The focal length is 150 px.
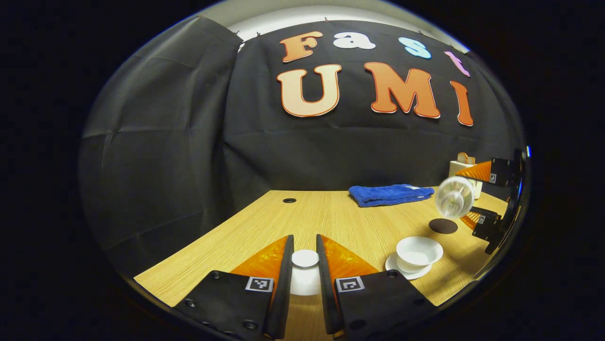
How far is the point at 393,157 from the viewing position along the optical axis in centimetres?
61.9

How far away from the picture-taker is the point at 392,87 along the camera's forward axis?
51.9 centimetres

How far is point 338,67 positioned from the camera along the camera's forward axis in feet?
1.874

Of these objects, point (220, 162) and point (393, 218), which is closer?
point (393, 218)

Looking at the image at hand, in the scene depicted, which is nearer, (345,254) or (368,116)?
(345,254)

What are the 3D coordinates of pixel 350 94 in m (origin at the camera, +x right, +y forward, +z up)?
(0.225, 0.598, 0.421)

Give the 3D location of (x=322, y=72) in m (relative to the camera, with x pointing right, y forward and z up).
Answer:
(0.103, 0.602, 0.573)

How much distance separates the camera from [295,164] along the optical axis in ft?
2.461

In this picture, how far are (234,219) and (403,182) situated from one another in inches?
29.83

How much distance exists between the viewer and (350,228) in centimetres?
37.8

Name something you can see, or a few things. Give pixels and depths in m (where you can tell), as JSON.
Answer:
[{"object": "open white teacup", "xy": [419, 251]}, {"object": "dark round coaster", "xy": [443, 226]}, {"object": "table", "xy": [331, 218], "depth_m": 0.456}, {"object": "clear water bottle", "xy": [454, 197]}, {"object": "folded blue towel", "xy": [391, 194], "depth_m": 0.535}, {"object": "small white box", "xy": [460, 166]}]

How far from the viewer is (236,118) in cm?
71.6

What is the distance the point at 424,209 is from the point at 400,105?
0.526 meters

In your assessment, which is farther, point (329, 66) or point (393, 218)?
point (329, 66)

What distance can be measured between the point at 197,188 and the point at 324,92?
739 millimetres

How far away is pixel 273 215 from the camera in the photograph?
48.2 cm

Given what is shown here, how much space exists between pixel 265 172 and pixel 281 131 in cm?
25.4

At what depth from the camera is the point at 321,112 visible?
2.175 feet
